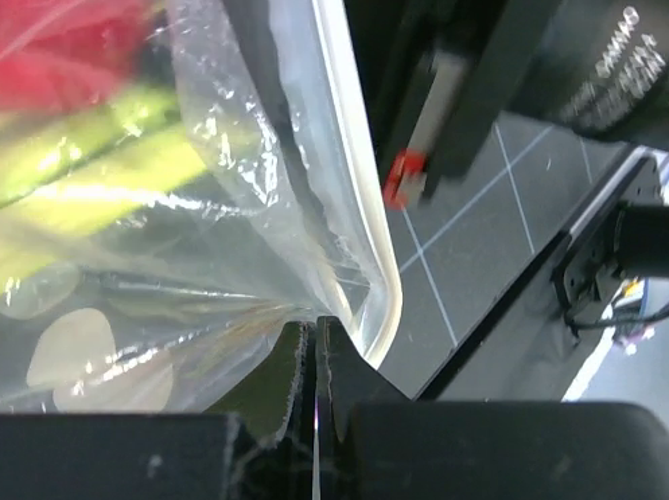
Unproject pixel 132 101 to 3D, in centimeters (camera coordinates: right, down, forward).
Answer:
(-7.5, -5.5, 19.6)

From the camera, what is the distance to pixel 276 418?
76 millimetres

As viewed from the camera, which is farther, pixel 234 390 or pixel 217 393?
pixel 217 393

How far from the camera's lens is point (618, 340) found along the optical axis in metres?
0.478

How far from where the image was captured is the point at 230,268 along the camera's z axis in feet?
0.737

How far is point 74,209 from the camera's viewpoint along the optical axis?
0.605 ft

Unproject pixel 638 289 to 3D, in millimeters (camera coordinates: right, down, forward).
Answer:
(273, 36, 475)

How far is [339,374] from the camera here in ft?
0.316

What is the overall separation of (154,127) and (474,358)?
9.47 inches

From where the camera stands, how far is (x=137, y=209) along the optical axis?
0.657 feet

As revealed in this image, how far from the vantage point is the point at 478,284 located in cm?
34.2

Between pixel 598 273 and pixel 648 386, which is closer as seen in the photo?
pixel 598 273

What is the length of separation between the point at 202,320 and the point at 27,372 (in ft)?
0.218

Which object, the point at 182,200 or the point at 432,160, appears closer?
the point at 432,160

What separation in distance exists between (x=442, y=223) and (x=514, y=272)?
3.45 inches

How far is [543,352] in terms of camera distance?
1.294 feet

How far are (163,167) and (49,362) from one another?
0.083 m

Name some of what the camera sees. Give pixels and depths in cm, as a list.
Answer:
- pale-green celery (42, 195): 17.9 cm
- curved pale zipper (353, 175): 14.5 cm
